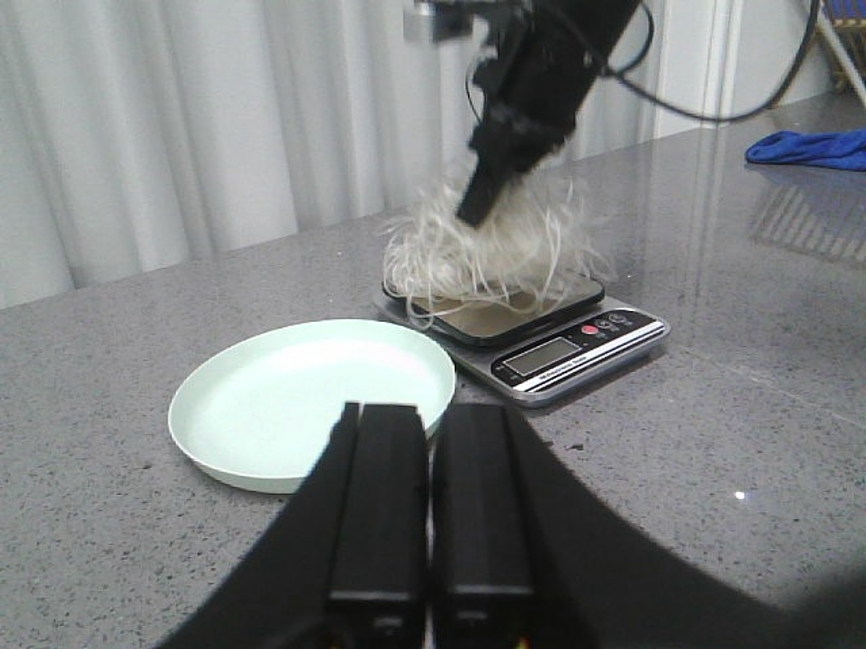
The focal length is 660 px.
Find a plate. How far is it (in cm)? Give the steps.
Location: (305, 399)
Edge pixels: (183, 451), (439, 347)
Span in the image = sqrt((439 - 183)^2 + (451 - 347)^2) = 276 px
Actual span ≈ 17.7 cm
Distance = focal length * actual span / span in the image = 660 * 17.7 / 276 = 42.3 cm
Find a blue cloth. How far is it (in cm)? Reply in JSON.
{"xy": [812, 145], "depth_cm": 91.2}
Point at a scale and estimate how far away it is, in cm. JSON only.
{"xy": [541, 345], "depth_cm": 46.0}
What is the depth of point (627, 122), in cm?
108.7
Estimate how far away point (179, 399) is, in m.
0.433
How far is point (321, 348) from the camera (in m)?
0.508
